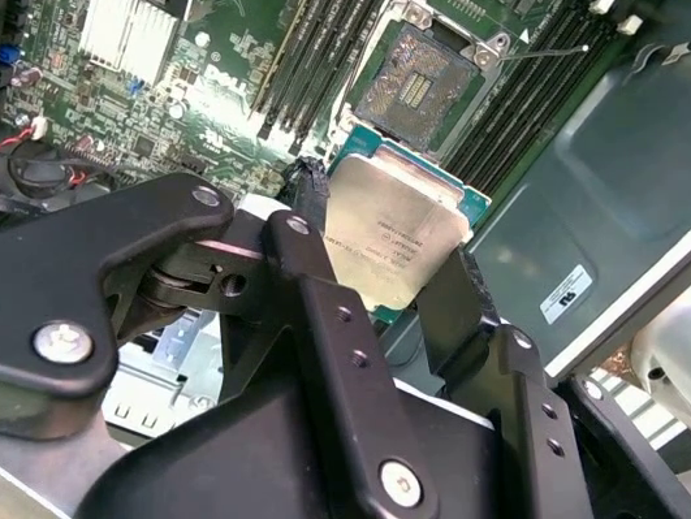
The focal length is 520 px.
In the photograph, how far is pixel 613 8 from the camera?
0.27 meters

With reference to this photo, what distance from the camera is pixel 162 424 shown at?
346mm

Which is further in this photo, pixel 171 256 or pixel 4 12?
pixel 4 12

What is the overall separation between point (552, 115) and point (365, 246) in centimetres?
21.1

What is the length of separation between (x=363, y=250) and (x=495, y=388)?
65mm

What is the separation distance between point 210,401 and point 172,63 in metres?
0.21

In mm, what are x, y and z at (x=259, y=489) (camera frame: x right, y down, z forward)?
(-10, 28, 62)

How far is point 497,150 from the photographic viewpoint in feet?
1.06

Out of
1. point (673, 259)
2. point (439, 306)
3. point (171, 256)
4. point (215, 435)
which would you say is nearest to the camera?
point (215, 435)

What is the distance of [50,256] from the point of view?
0.239 feet

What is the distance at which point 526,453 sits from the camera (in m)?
0.08

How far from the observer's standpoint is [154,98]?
31.3 centimetres

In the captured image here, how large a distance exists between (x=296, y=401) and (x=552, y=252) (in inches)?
9.24

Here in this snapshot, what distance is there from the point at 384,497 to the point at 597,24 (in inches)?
12.09

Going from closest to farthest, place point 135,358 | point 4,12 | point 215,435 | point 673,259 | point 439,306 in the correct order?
point 215,435
point 439,306
point 673,259
point 4,12
point 135,358

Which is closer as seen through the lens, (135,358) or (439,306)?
(439,306)

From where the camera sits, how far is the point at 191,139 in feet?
1.07

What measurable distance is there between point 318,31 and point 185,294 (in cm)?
23.0

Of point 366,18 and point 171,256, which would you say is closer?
point 171,256

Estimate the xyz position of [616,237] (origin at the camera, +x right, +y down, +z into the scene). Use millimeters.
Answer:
(126, -10, 238)

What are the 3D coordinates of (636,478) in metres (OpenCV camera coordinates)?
(0.056, 0.042, 0.098)

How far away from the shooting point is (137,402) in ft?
1.10

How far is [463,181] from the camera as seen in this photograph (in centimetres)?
33.5
